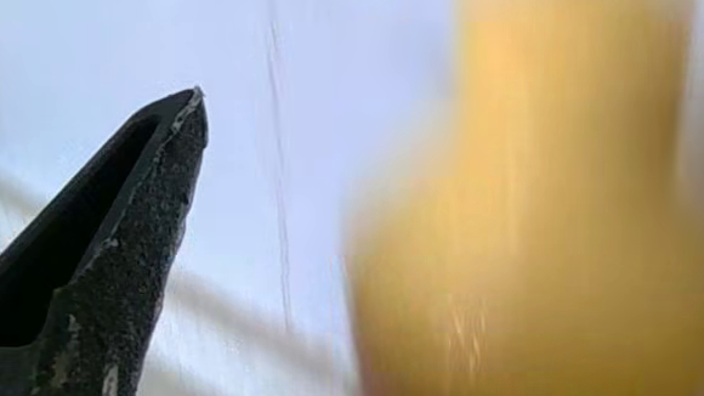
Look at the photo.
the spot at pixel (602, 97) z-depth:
0.192 meters
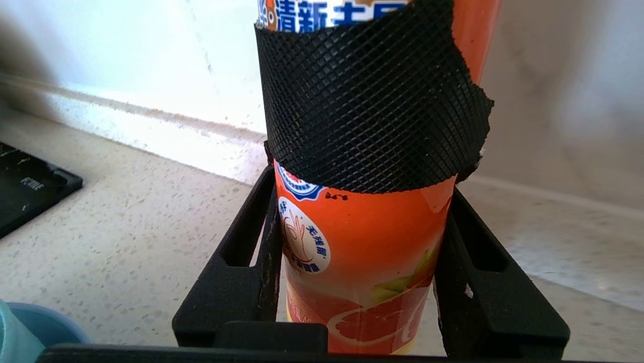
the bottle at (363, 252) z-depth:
0.086 meters
